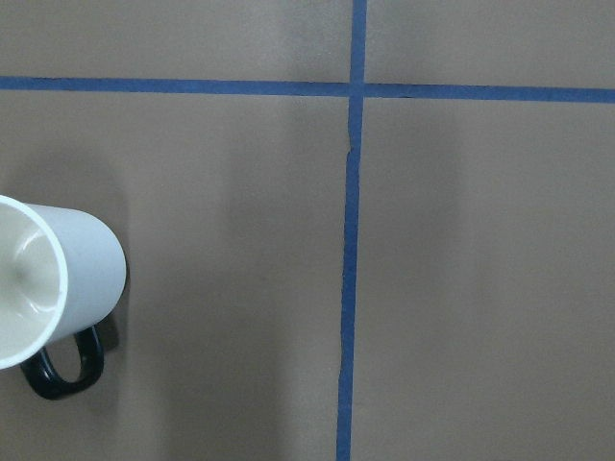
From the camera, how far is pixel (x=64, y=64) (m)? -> 0.327 metres
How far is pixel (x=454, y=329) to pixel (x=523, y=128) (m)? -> 0.153 metres
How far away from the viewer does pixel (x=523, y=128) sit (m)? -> 0.318 metres
